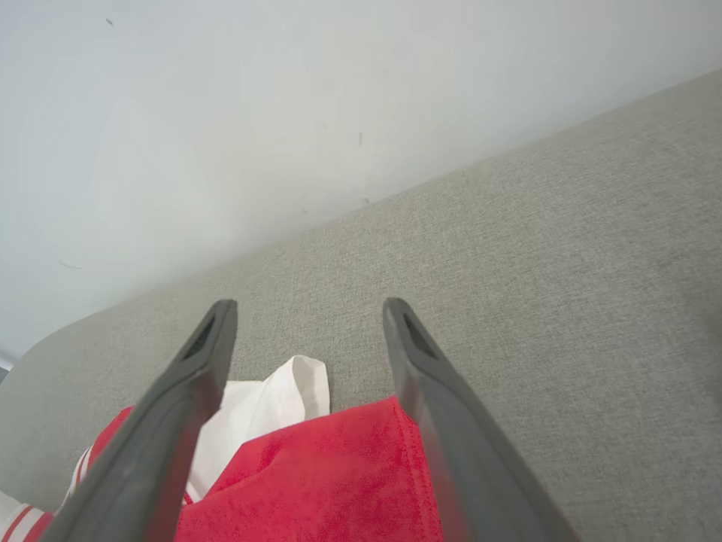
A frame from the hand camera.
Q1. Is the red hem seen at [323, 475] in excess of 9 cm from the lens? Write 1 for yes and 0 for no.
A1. 1

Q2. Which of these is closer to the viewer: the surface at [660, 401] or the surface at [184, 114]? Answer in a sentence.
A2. Between the surface at [184, 114] and the surface at [660, 401], the nearer to the camera turns out to be the surface at [660, 401].

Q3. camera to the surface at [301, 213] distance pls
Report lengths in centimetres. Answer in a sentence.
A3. By my estimate, the surface at [301, 213] is 53.5 cm from the camera.

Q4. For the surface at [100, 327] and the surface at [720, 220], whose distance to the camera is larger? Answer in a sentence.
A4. Of the surface at [100, 327] and the surface at [720, 220], the camera is farther from the surface at [100, 327].

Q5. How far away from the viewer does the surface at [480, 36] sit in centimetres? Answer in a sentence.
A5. Relative to the camera, the surface at [480, 36] sits at a depth of 38.0 cm.

